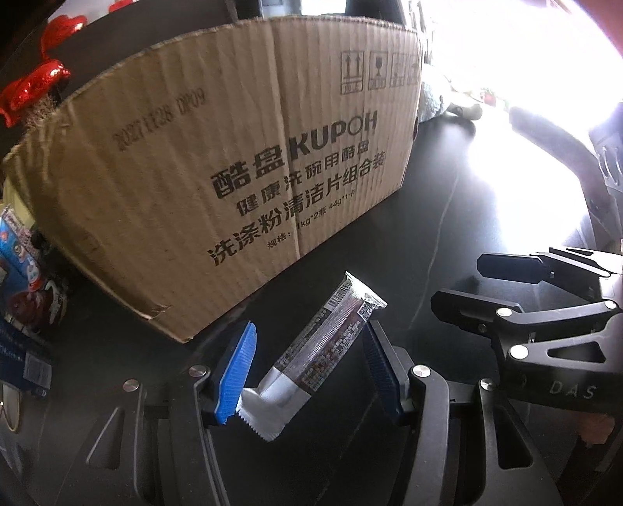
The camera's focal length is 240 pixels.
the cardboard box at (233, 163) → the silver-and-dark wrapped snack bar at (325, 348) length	99 mm
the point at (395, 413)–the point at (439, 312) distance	72 mm
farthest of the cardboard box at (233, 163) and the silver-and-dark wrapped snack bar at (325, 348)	The silver-and-dark wrapped snack bar
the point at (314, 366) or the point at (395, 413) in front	The point at (395, 413)
